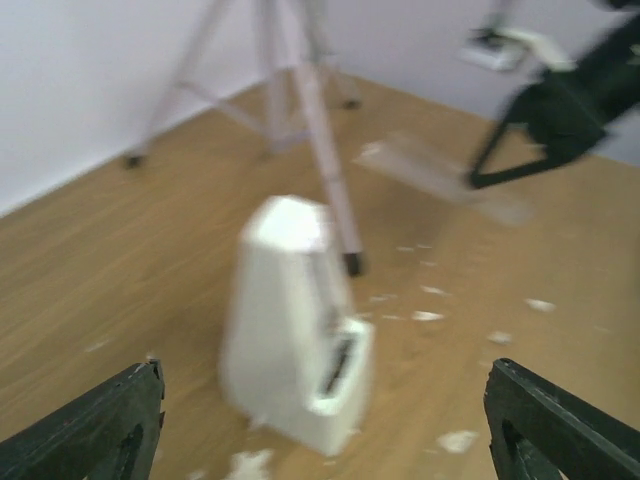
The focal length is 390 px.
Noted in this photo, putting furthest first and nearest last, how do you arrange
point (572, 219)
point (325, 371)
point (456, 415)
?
point (572, 219)
point (456, 415)
point (325, 371)

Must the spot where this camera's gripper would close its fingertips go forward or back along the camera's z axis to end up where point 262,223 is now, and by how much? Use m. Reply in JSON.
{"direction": "forward", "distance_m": 0.104}

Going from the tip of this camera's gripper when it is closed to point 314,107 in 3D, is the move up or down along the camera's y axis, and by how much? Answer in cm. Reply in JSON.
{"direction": "up", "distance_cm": 16.8}

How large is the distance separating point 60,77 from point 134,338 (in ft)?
1.18

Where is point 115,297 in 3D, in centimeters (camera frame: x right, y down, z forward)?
(-21.1, 5.5, 40.6)

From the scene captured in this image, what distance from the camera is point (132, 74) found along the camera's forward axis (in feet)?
1.87

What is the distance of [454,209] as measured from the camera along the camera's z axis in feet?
1.64

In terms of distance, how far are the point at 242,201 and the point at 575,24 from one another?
0.54 meters

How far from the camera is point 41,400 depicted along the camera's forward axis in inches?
13.08

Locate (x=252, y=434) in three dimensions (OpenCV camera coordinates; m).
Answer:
(-0.053, 0.154, 0.315)

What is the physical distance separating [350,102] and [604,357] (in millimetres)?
527

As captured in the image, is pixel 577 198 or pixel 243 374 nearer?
pixel 243 374

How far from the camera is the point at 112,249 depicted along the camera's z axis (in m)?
0.45

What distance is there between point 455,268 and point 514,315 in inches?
3.01

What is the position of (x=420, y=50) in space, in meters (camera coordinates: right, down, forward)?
(0.186, -0.353, 0.710)

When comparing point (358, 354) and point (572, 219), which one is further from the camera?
point (572, 219)

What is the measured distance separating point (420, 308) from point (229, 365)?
0.668 feet

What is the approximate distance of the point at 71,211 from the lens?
1.627ft

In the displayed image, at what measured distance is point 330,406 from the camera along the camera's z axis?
0.876 ft

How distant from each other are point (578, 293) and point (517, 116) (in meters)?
0.23

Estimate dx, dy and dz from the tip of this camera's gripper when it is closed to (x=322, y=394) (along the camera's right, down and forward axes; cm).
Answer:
(0.2, 6.9, 17.5)

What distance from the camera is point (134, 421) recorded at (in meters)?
0.09

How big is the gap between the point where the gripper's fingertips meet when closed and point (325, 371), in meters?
0.18

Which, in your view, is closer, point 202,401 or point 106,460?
point 106,460

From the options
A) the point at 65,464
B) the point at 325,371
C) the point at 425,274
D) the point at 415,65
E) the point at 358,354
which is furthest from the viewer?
the point at 415,65

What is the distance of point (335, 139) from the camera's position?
24.10 inches

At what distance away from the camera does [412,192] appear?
1.721 ft
